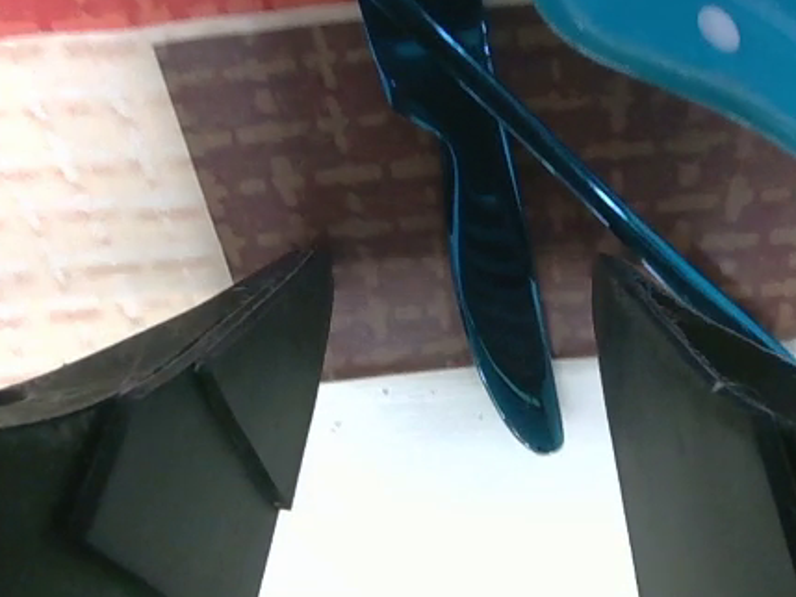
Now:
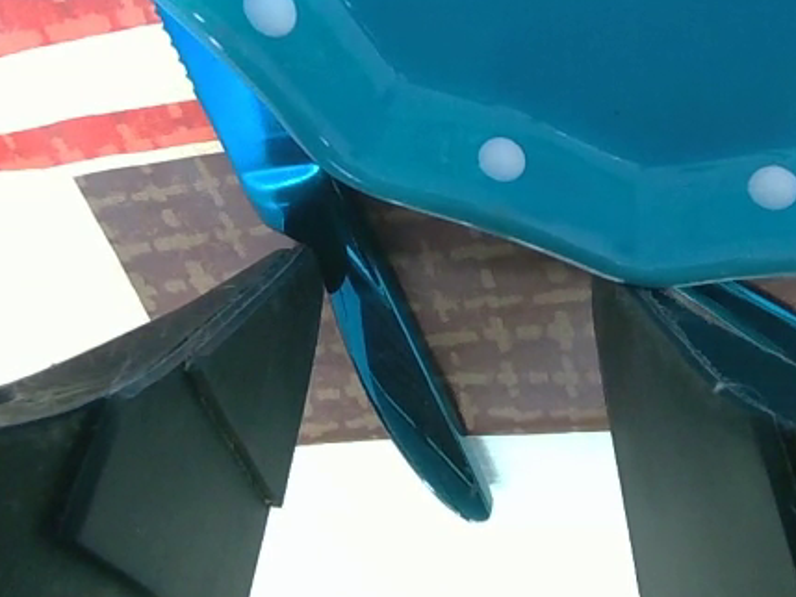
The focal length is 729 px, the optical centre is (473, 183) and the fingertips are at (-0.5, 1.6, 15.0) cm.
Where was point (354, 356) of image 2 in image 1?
[455, 268]
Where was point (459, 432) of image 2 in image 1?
[549, 354]
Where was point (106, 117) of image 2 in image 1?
out of view
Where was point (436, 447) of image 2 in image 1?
[507, 380]
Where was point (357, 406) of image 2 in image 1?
[437, 328]
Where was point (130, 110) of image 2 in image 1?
out of view
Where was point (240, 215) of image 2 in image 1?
[352, 101]
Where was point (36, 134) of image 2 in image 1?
out of view
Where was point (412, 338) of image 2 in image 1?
[519, 251]
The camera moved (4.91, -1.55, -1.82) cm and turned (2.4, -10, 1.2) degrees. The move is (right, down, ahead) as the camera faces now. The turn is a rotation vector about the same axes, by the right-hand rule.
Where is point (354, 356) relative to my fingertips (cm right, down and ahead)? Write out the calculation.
In image 1: (455, 268)
Lens distortion: small
Without the rotation = (455, 268) rotated by (-2.4, 10, -1.2) degrees = (585, 299)
Parallax in x = 585 - 354 = 231 px
Pixels from centre = 585 - 473 = 112 px
Depth = (focal length * move right - pixels from centre * move ahead) / parallax = (729 * 4.91 - 112 * (-1.82)) / 231 = (3579.39 - (-203.84)) / 231 = 3783.23 / 231 = 16.4 cm
Right of the camera = (x - centre x) * depth / focal length = (354 - 473) * 16.4 / 729 = -2.7 cm
Down from the camera = (y - centre y) * depth / focal length = (356 - 183) * 16.4 / 729 = 3.9 cm
From the fingertips = (right, down, depth) - fingertips = (-2.7, 3.9, 16.4) - (-0.5, 1.6, 15.0) = (-2.2, 2.3, 1.4) cm
Is that point where the fingertips would close? no
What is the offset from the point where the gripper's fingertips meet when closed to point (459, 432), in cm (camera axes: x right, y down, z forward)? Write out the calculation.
In image 1: (549, 354)
Lens distortion: small
Without the rotation = (549, 354) rotated by (-2.4, 10, -1.2) degrees = (687, 390)
Parallax in x = 687 - 459 = 228 px
Pixels from centre = 687 - 473 = 214 px
Depth = (focal length * move right - pixels from centre * move ahead) / parallax = (729 * 4.91 - 214 * (-1.82)) / 228 = (3579.39 - (-389.48)) / 228 = 3968.87 / 228 = 17.4 cm
Right of the camera = (x - centre x) * depth / focal length = (459 - 473) * 17.4 / 729 = -0.3 cm
Down from the camera = (y - centre y) * depth / focal length = (432 - 183) * 17.4 / 729 = 5.9 cm
From the fingertips = (right, down, depth) - fingertips = (-0.3, 5.9, 17.4) - (-0.5, 1.6, 15.0) = (0.2, 4.3, 2.4) cm
Is that point where the fingertips would close? no
